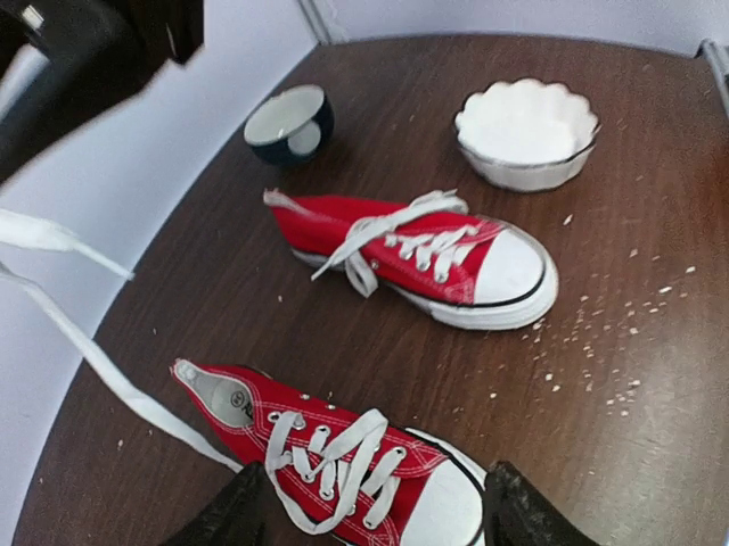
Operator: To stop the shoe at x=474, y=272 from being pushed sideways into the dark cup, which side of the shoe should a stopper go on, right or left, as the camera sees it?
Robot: Left
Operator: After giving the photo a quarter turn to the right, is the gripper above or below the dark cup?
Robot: Below
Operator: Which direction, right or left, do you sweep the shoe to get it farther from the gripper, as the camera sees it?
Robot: Right
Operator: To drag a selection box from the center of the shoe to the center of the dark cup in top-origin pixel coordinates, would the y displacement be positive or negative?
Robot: Negative
